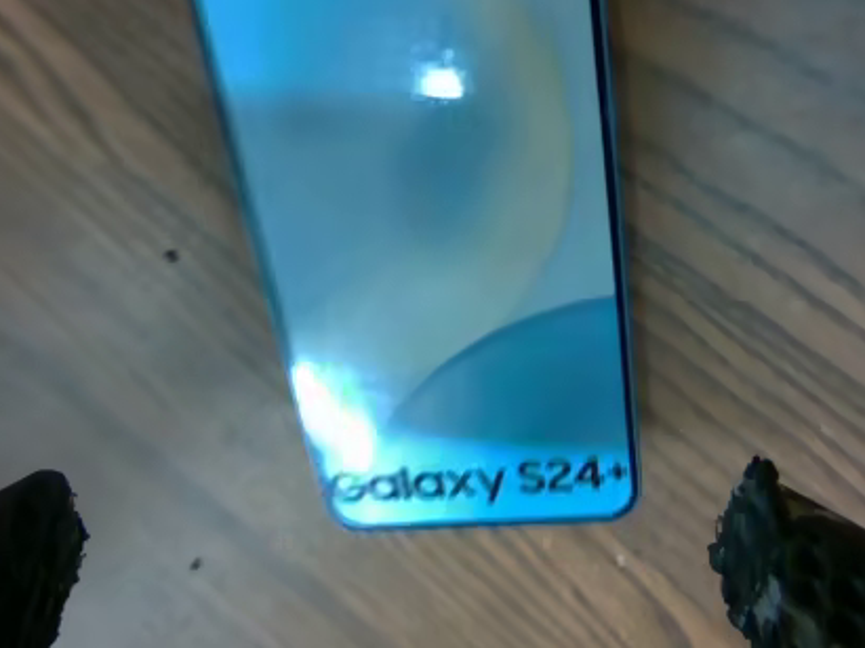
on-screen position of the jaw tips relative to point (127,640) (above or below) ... above
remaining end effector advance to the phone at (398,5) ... 2.3 in
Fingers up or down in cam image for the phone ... up
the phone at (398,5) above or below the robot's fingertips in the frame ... above
